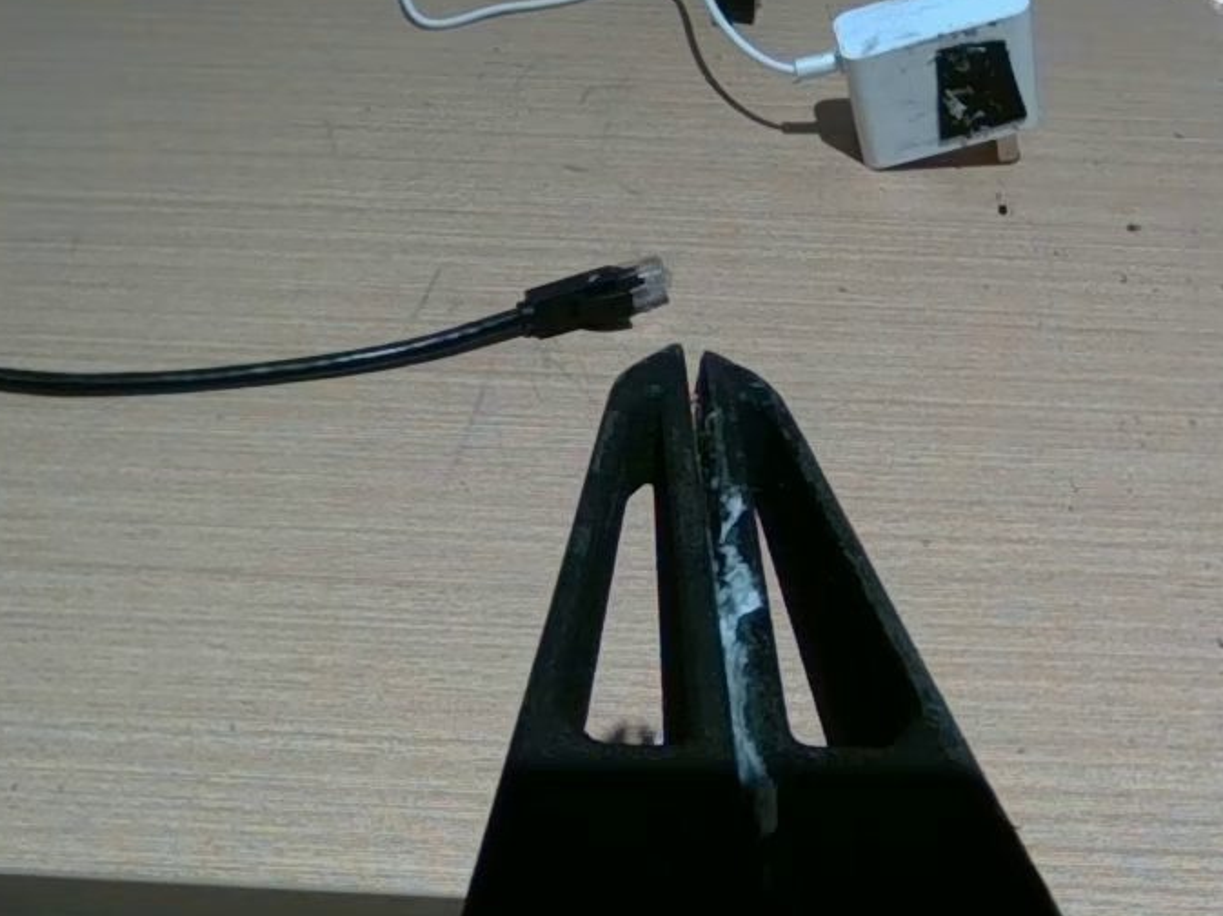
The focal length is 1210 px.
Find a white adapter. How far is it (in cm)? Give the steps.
Pixel: (940, 40)
Edge pixels: (849, 91), (1030, 45)
Size in the image = sqrt((1030 - 849)^2 + (91 - 45)^2) = 187 px
True size: about 5.4 cm
Distance from the camera = focal length * true size / size in the image = 1210 * 5.4 / 187 = 34.9 cm
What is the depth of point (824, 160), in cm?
38.7
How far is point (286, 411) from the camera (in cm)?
30.8
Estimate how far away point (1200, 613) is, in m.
0.270
